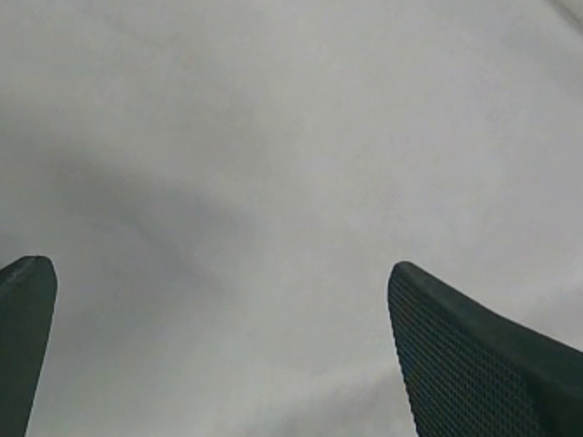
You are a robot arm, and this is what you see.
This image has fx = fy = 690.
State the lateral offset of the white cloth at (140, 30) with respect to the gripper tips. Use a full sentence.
In the left-right direction, the white cloth at (140, 30) is displaced from the claw by 18 mm left.
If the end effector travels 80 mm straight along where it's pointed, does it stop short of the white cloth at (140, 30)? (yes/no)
No
